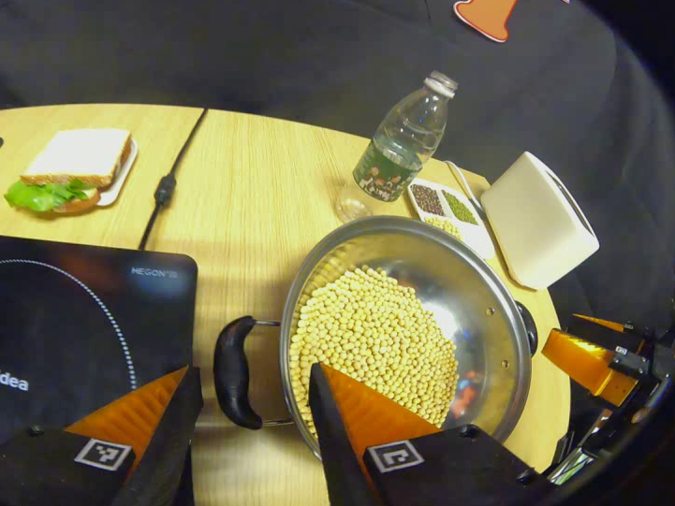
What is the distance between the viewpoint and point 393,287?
0.314 meters

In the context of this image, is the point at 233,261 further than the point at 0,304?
Yes

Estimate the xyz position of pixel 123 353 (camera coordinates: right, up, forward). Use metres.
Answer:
(-0.127, -0.073, 0.140)

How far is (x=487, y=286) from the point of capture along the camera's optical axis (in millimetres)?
299

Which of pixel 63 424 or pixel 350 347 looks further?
pixel 350 347

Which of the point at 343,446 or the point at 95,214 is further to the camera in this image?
the point at 95,214

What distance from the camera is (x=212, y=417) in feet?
0.595

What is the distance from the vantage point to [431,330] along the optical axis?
0.999 ft

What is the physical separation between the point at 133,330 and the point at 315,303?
15.2 cm

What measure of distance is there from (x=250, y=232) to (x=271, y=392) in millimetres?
186

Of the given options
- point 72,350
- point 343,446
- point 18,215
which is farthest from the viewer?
point 18,215

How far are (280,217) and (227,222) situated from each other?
0.064 meters

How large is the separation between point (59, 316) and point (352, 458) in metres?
0.195

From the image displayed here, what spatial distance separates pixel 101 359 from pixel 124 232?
0.529ft

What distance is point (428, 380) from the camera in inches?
10.53

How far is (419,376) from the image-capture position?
0.872 feet

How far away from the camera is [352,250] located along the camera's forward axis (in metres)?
0.273

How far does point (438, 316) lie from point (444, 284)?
0.040 m

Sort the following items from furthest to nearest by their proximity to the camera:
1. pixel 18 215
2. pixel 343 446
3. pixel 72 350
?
pixel 18 215 > pixel 72 350 > pixel 343 446

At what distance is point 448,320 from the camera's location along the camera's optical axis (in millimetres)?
317

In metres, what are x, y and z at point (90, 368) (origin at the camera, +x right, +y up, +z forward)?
(-0.142, -0.085, 0.122)

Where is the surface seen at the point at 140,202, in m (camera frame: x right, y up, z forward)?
(-0.206, 0.063, 0.264)

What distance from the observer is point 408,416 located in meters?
0.103
